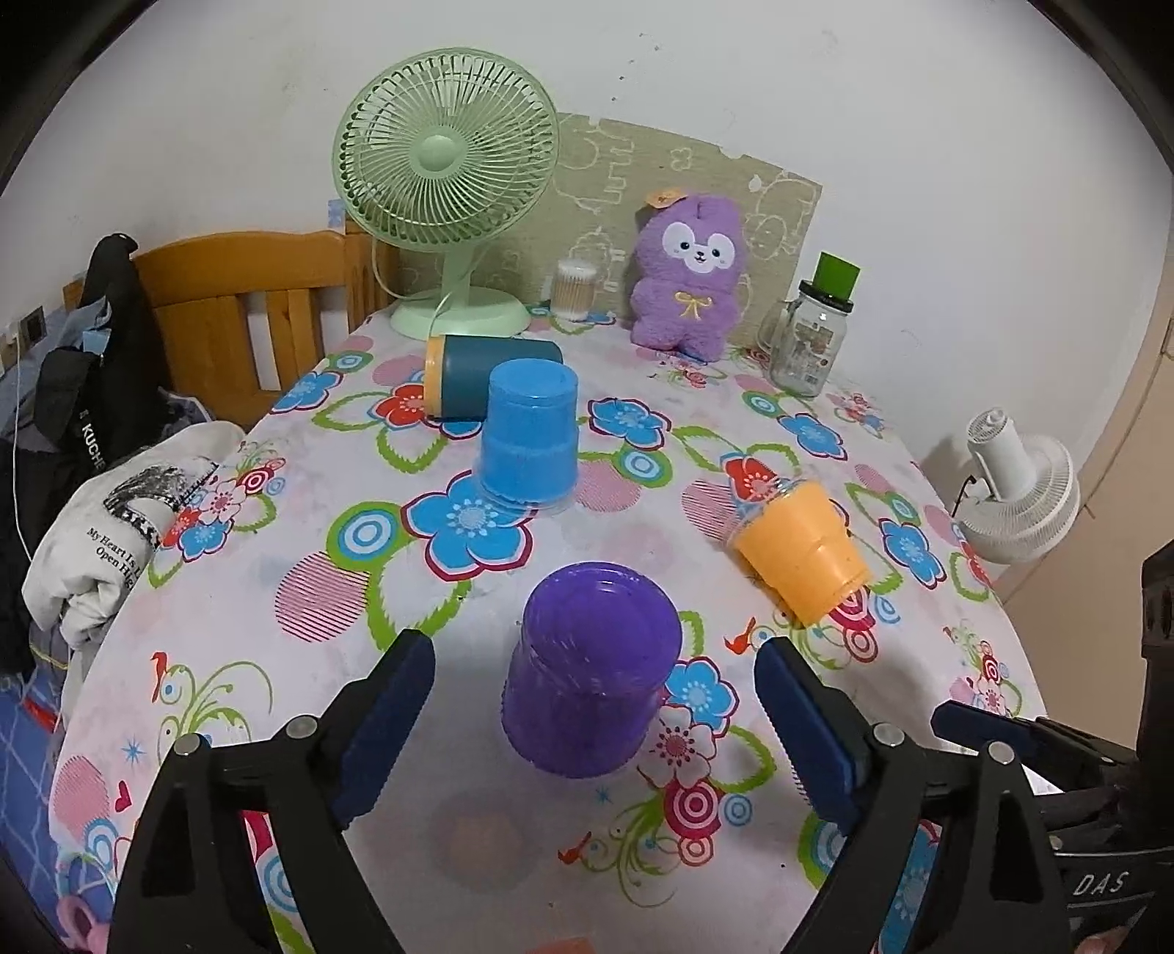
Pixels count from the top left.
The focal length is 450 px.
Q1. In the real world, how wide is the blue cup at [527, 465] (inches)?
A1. 2.3

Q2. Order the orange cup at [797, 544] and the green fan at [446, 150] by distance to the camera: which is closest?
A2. orange cup

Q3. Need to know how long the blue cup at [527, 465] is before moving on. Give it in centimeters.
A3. 9.3

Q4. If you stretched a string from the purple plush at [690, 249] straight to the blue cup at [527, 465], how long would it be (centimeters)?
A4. 38.4

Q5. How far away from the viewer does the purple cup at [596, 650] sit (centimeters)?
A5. 13.4

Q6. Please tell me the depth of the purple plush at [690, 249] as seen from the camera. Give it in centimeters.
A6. 46.7

